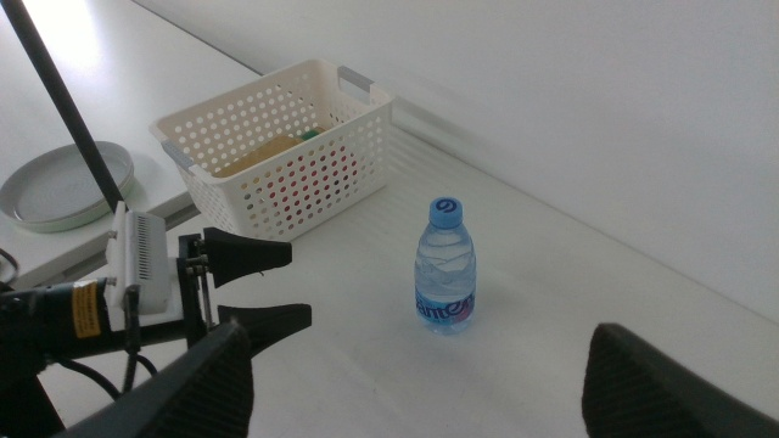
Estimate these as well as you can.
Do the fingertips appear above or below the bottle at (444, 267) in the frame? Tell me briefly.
In the frame, the fingertips are below the bottle at (444, 267).
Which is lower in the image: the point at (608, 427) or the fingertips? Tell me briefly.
The point at (608, 427) is lower in the image.
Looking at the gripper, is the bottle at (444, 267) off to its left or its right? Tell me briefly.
To center on the bottle at (444, 267), the arm must translate right.
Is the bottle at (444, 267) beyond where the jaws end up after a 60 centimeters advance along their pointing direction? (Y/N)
N.
